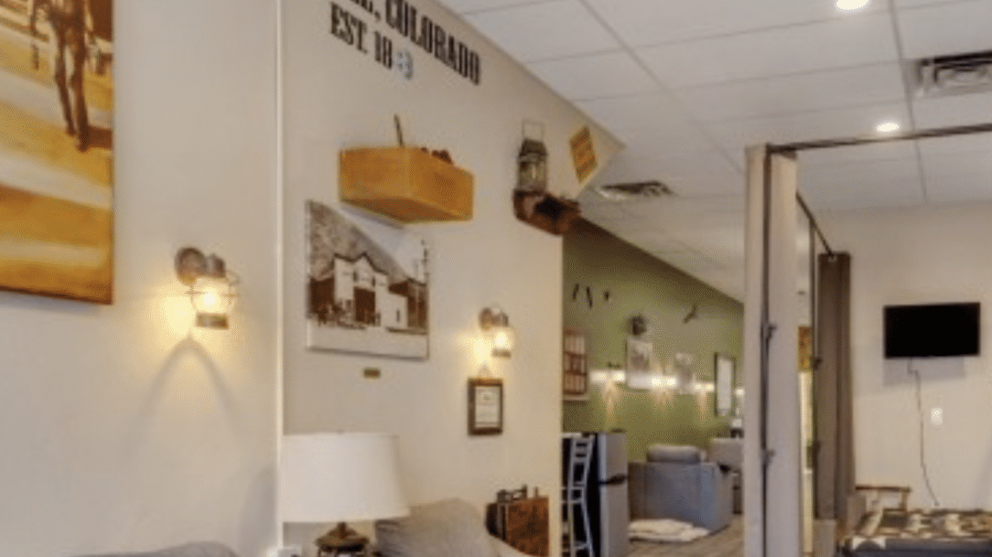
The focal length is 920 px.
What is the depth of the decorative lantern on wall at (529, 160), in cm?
463.7
